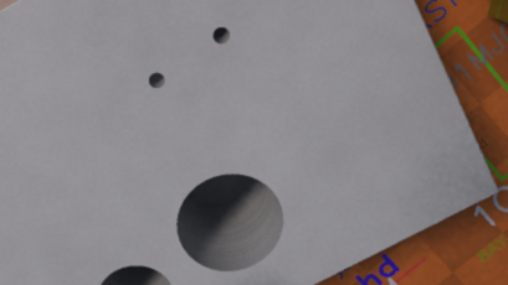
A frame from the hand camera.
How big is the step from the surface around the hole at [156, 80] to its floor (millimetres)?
about 7 millimeters
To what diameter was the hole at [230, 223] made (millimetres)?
about 35 millimeters
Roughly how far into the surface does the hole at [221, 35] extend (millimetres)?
about 10 millimeters
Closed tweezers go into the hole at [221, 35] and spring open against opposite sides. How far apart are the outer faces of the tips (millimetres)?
about 5 millimeters
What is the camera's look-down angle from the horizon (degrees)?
about 69 degrees
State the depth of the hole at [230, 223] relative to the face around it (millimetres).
about 56 millimeters
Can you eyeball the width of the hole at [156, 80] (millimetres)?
about 5 millimeters
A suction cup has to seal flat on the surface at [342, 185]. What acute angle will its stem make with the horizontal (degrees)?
about 90 degrees
